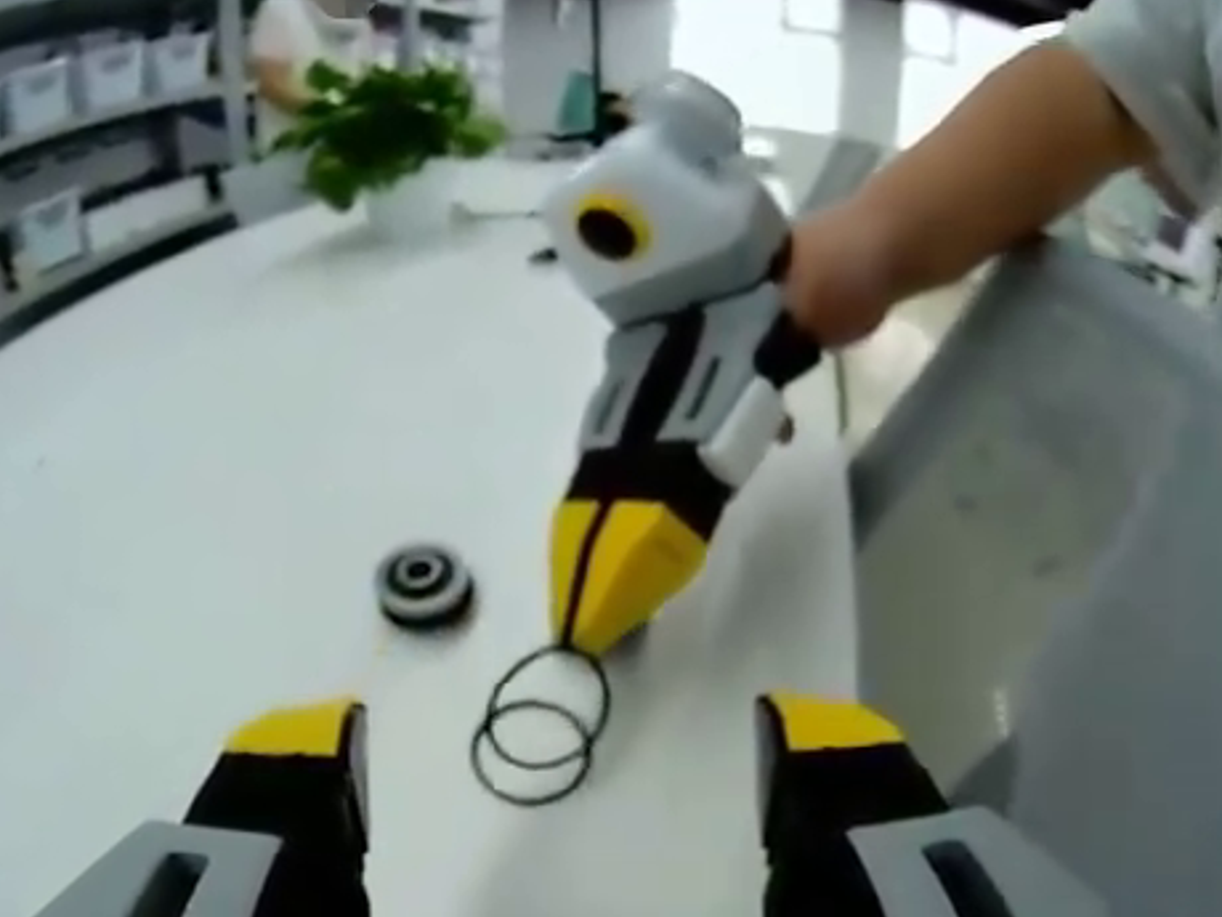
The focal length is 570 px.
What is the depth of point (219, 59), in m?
1.690
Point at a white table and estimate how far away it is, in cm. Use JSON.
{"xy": [86, 485], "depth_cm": 31.3}
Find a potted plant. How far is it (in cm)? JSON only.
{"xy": [386, 120], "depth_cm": 68.3}
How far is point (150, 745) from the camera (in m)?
0.165
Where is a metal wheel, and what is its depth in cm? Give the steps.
Location: (426, 580)
Edges: (378, 586), (474, 586)
Apparent size = 474 - 378 = 96 px
Real size ≈ 4.1 cm
Distance = focal length * real size / apparent size = 570 * 4.1 / 96 = 24.3 cm
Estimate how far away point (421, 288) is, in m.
0.616
